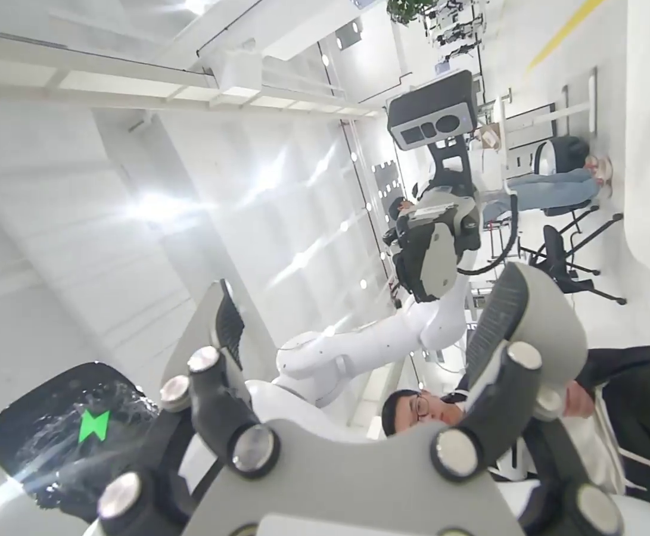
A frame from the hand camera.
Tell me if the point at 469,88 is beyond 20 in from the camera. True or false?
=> false
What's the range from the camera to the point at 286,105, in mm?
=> 5470 mm
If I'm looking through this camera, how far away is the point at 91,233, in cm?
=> 371.3 cm
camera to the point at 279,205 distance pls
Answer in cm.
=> 528.8 cm
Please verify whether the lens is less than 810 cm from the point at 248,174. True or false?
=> true
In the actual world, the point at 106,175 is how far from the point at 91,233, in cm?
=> 78.6 cm
